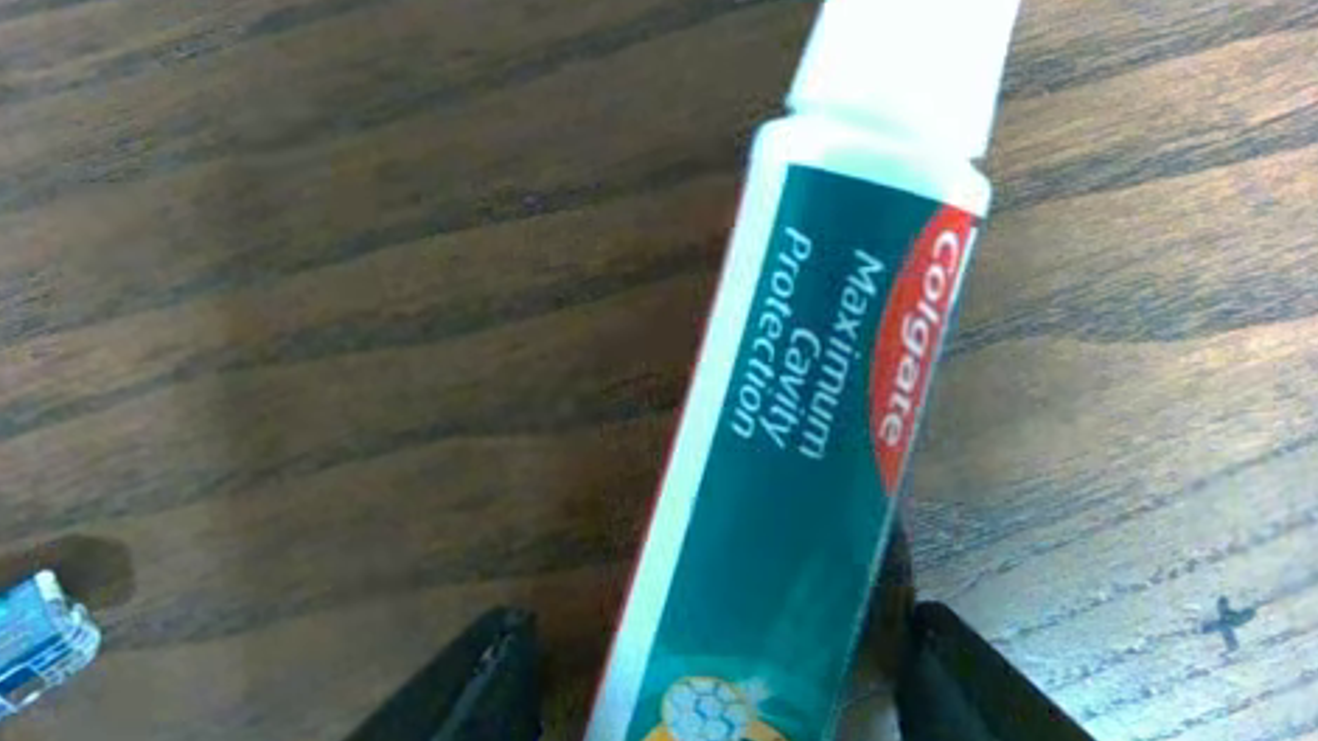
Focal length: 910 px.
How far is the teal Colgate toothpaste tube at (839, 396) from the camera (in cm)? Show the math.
True size ≈ 2.0 cm
Edge pixels: (699, 357), (920, 420)
Size in pixels = √((920 - 699)² + (420 - 357)²) = 230 px
Distance = focal length · true size / size in pixels = 910 · 2.0 / 230 = 7.9 cm
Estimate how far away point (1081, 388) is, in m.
0.097
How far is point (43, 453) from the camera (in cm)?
9.6
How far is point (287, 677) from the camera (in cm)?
9.7
